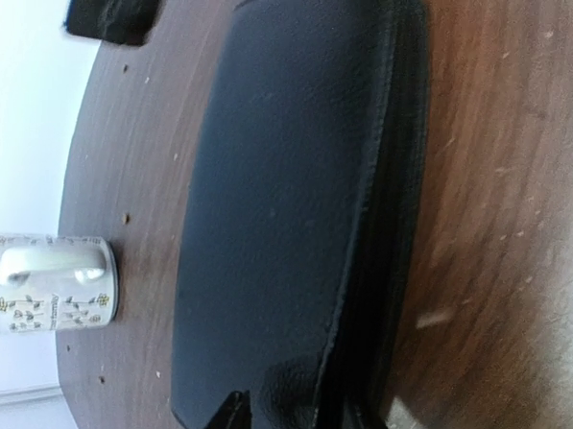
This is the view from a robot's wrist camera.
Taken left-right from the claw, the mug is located 194 mm left.
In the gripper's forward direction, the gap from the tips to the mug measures 108 mm.
